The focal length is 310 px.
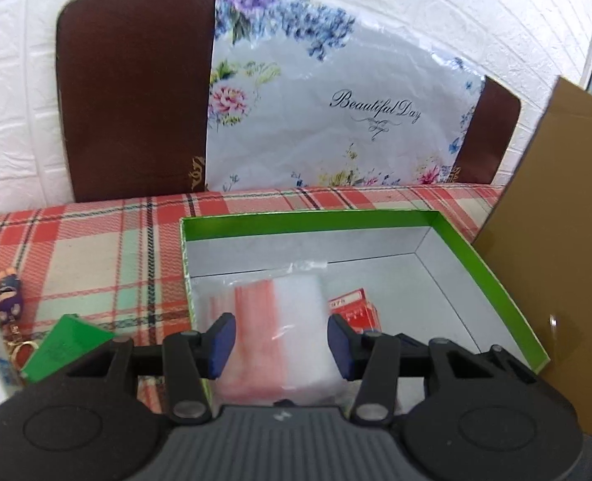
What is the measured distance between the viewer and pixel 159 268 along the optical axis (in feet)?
0.869

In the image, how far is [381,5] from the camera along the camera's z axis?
31.4cm

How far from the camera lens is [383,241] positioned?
1.053 feet

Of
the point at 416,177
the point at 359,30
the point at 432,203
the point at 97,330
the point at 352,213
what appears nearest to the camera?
the point at 97,330

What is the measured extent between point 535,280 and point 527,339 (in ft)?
0.186

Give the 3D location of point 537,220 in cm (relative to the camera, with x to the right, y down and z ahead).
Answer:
(23.7, -2.1, 23.3)

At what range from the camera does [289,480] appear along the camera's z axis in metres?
0.040

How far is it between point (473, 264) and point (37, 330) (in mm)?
414

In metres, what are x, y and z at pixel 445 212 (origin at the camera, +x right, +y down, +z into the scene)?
(0.246, -0.047, 0.467)

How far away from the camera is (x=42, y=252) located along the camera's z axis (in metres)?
0.239

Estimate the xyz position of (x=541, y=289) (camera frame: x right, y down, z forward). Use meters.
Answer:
(0.237, 0.045, 0.225)

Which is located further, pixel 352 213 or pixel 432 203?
pixel 432 203

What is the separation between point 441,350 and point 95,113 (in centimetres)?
35.6

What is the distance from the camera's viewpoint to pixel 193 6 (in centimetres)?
22.9

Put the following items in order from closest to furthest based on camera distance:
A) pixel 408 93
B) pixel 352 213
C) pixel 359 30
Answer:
pixel 352 213 < pixel 359 30 < pixel 408 93

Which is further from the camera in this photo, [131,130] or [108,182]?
[108,182]

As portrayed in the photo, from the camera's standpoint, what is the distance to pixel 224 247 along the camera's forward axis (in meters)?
0.246

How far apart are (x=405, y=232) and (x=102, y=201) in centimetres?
35.7

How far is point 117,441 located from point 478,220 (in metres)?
0.573

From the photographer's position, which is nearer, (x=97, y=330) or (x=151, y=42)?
(x=97, y=330)

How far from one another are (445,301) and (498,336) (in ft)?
0.241

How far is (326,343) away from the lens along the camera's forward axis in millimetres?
216

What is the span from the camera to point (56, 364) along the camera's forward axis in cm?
14.0
